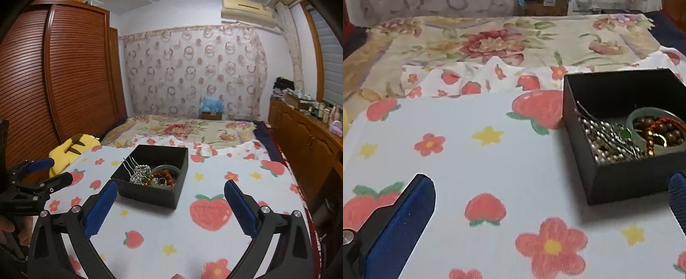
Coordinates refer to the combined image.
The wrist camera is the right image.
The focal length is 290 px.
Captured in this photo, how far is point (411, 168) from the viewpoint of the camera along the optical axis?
0.946 feet

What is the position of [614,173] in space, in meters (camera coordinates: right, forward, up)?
(0.075, 0.212, -0.027)

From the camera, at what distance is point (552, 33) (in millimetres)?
1181

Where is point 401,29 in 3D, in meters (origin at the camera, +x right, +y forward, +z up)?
(-0.532, 1.189, 0.475)

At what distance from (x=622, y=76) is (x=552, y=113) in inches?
3.67

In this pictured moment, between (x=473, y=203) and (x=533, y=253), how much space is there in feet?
0.233

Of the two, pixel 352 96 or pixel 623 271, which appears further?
pixel 352 96

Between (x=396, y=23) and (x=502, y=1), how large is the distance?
975 mm

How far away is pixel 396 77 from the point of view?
89.7cm

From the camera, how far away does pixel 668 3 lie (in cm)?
186.3

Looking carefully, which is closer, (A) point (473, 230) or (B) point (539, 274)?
(B) point (539, 274)

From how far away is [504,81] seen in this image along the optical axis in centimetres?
87.4

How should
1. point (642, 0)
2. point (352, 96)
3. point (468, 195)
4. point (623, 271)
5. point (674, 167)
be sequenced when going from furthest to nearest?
point (642, 0)
point (352, 96)
point (468, 195)
point (674, 167)
point (623, 271)

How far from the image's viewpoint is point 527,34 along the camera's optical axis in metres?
1.186

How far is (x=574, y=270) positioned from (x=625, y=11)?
2.115 metres

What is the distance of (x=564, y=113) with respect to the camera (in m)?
0.314

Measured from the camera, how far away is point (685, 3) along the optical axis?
1653mm
